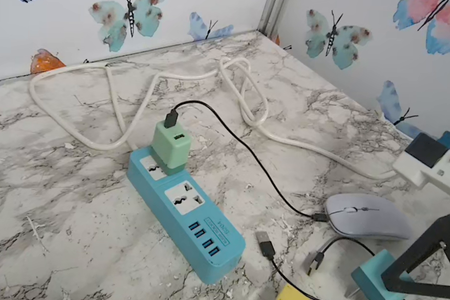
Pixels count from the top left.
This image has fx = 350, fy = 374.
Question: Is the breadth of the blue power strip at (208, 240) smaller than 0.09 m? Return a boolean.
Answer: True

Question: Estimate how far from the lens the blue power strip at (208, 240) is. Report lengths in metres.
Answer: It's about 0.352 m away.

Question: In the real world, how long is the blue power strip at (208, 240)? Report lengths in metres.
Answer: About 0.158 m.

